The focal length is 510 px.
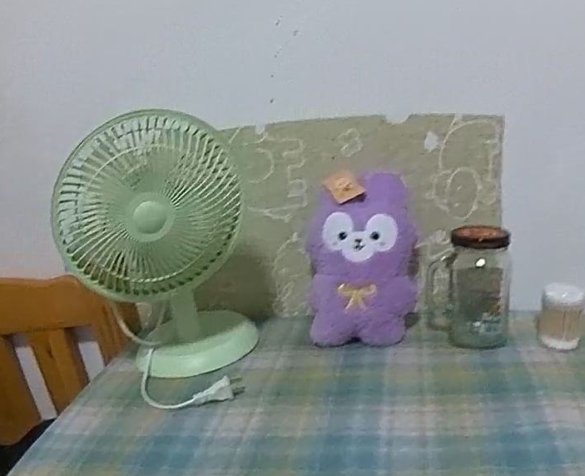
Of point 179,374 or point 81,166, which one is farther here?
point 179,374

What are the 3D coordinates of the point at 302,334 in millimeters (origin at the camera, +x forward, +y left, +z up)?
(684, -13, -129)

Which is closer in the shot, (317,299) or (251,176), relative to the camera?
(317,299)

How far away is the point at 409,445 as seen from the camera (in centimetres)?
41.6

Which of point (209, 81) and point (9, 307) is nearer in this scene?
point (209, 81)

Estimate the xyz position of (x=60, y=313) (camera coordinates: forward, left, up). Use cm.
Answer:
(79.4, 39.0, -10.0)

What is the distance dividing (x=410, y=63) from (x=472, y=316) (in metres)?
0.336

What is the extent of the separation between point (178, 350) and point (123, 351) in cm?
12.7

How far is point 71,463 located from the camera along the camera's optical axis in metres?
0.458

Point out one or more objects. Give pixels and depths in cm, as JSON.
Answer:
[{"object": "purple plush toy", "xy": [359, 258], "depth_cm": 61.1}]

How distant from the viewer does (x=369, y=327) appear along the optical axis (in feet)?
2.007

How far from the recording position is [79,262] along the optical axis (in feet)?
1.764

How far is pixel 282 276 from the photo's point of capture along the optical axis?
74.1 centimetres

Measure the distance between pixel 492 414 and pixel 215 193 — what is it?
36.6 centimetres

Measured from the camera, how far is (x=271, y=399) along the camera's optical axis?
1.726ft

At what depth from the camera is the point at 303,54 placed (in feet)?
2.165

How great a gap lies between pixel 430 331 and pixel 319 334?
14.6cm

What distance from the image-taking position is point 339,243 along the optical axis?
625 millimetres
